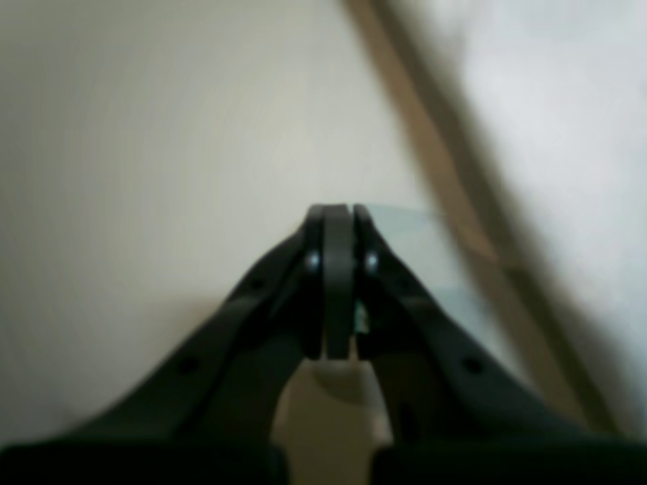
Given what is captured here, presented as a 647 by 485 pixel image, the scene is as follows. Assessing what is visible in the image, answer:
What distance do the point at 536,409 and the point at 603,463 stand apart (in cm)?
1.7

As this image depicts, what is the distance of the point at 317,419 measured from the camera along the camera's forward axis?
14.3 centimetres

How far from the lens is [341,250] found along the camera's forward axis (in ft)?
0.322

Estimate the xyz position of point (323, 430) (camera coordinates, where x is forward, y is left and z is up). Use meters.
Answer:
(0.143, 0.000, -0.074)

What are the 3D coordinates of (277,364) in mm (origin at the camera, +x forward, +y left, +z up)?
(89, 11, -29)

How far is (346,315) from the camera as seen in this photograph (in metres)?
0.098

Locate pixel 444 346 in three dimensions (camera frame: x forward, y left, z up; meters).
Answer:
(0.066, -0.022, -0.019)

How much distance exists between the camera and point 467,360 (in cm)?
6.4

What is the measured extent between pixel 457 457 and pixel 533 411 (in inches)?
0.92

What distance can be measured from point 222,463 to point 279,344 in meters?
0.049

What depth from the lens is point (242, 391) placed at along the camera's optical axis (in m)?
0.071

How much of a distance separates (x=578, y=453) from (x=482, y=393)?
0.019 m

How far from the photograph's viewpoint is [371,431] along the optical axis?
0.137m

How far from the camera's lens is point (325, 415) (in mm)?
142

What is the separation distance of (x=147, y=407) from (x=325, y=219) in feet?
0.219

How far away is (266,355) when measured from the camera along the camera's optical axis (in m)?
0.082

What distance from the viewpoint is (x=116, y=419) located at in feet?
0.172
